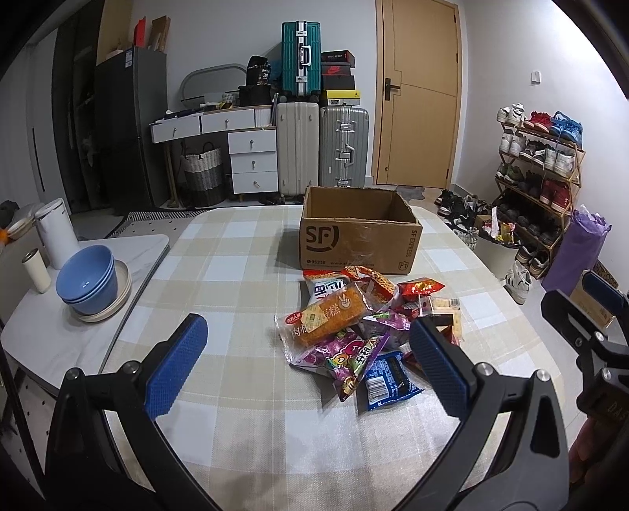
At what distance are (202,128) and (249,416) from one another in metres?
2.090

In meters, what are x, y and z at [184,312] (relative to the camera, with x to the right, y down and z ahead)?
(-0.217, 0.112, 0.374)

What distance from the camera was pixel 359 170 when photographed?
2.112 m

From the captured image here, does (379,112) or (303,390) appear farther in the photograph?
(379,112)

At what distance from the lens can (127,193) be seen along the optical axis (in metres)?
1.917

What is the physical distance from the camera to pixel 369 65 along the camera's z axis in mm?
1943

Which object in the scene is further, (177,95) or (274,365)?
(177,95)

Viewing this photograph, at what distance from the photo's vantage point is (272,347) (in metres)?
0.329

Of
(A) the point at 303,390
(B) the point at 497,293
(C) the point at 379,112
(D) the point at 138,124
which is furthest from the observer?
(C) the point at 379,112

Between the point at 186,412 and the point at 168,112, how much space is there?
2.425 meters

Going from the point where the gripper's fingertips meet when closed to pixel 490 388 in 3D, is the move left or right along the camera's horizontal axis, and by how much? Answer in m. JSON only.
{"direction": "right", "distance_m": 0.058}

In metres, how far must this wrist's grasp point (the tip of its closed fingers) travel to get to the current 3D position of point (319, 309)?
0.197

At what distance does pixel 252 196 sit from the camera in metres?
2.307

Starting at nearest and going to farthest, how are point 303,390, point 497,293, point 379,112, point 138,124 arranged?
point 303,390 → point 497,293 → point 138,124 → point 379,112

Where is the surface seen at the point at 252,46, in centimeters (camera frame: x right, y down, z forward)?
(-55.5, -200.4, 172.2)

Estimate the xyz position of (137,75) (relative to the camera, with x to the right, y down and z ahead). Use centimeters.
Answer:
(-149.7, -152.5, 129.3)

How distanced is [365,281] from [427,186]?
9.918 feet

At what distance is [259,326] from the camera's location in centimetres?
36.2

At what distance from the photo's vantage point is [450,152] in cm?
256.8

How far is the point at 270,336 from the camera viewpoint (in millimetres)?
347

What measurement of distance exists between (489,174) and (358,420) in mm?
2981

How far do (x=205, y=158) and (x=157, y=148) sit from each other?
567mm

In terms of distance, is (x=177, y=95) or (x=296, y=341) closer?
(x=296, y=341)

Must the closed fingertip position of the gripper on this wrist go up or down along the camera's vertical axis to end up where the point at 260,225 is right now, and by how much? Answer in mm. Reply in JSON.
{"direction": "up", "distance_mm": 100}

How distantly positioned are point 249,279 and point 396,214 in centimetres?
35.8

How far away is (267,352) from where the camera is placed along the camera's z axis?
1.053 ft

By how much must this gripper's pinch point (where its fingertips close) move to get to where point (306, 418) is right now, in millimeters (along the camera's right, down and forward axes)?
(-2, 168, 106)
